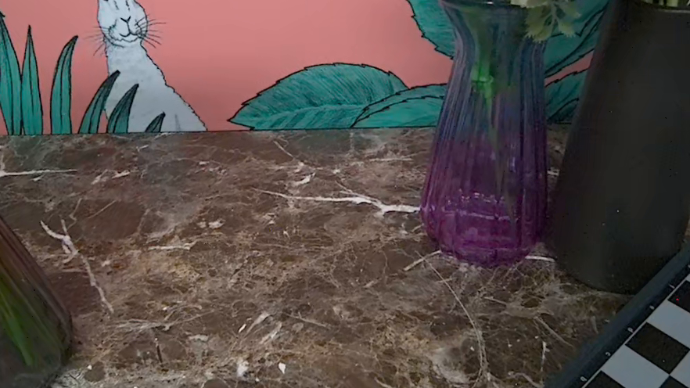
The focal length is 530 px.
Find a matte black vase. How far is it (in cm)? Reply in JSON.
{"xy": [657, 77], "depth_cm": 33.8}
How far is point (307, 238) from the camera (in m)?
0.508
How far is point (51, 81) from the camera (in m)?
0.721
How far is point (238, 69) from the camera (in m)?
0.684
